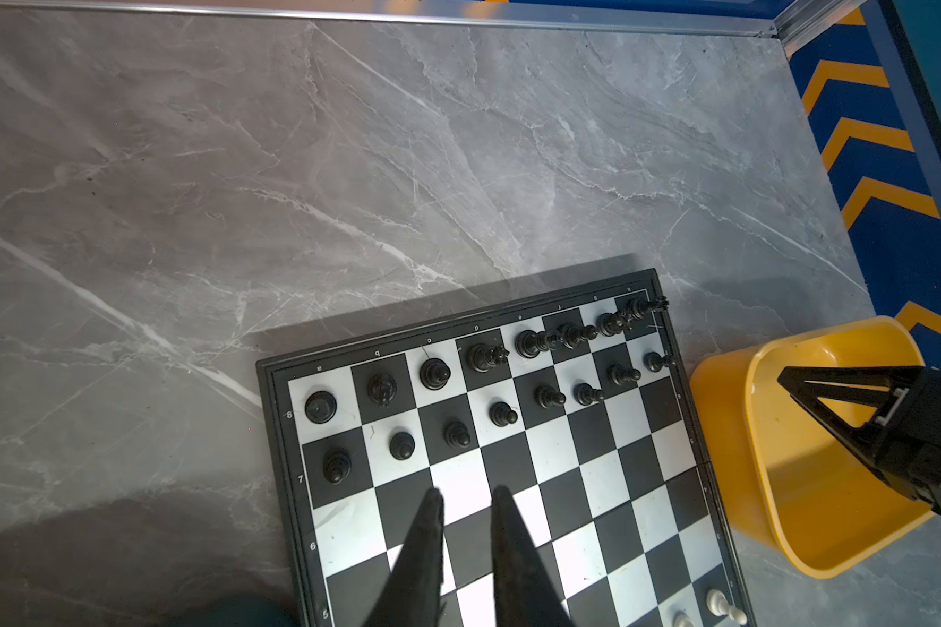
the depth move for the yellow tray located at [805, 499] to reach the black pawn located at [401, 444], relative to the camera, is closer
Which way the black pawn moves to reach the board located at [603, 468], left or right in the image: right.
The gripper lines up with the yellow tray located at [805, 499] by moving to the right.
